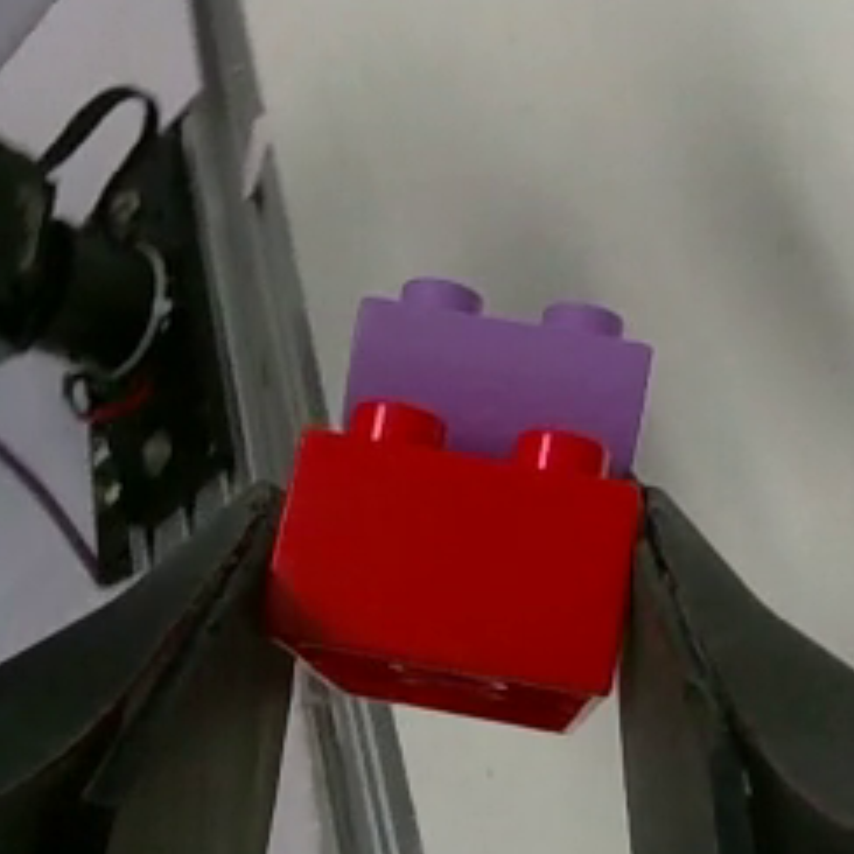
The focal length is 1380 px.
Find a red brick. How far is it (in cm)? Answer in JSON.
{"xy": [456, 561], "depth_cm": 12.4}
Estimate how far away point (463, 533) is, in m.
0.12
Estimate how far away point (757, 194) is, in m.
0.43
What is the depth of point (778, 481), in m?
0.40
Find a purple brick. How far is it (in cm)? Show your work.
Position in the image: (495, 365)
Edge pixels: (350, 347), (644, 396)
Size in pixels = √((644 - 350)² + (396 - 347)²) = 298 px
Actual size ≈ 3.2 cm
Distance from the camera = focal length · actual size / size in pixels = 1380 · 3.2 / 298 = 14.8 cm
